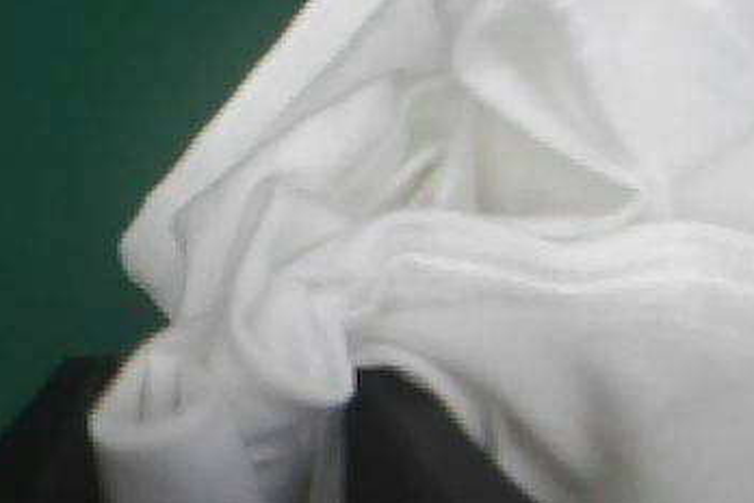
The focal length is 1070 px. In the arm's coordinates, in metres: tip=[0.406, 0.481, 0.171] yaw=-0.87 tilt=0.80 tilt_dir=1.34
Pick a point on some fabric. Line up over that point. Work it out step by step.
Fabric: pixel (566, 161)
Going straight down, the gripper lands at: (232, 435)
Error right in the image ~ 0.032 m
Error up in the image ~ 0.035 m
Image right, in the arm's axes = (cos(yaw), sin(yaw)) = (cos(-0.87), sin(-0.87)) = (0.645, -0.764)
Image up, in the arm's axes = (-sin(yaw), cos(yaw)) = (0.764, 0.645)
Move = error right * image right + error up * image up = 0.032 * (0.645, -0.764) + 0.035 * (0.764, 0.645) = (0.047, -0.002) m
New position = tip + move = (0.406, 0.481) + (0.047, -0.002) = (0.453, 0.479) m
Distance to move = sqrt(0.047**2 + (-0.002)**2) = 0.047 m
Lined up before the move (within 0.02 m)? 0.047 >= 0.02, so no
